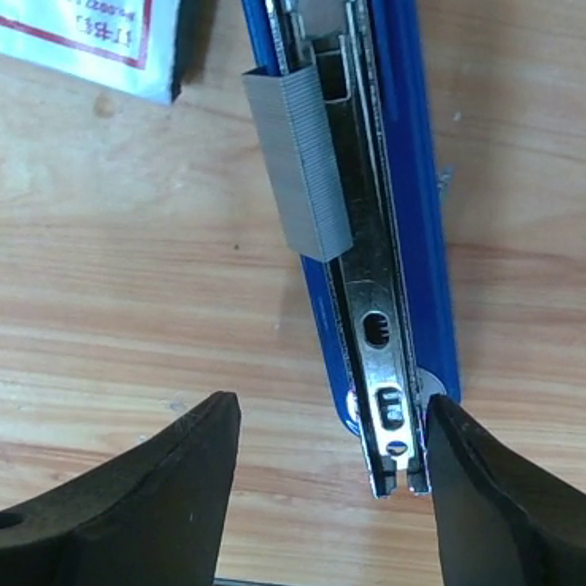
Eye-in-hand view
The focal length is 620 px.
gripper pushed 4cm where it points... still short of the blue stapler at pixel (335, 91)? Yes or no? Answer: no
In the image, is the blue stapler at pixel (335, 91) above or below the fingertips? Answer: The blue stapler at pixel (335, 91) appears above the fingertips in the image.
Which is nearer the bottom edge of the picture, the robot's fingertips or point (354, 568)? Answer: Point (354, 568) is closer to the bottom edge than the robot's fingertips.
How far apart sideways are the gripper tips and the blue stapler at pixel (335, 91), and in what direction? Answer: Roughly 0.3cm right for the blue stapler at pixel (335, 91).
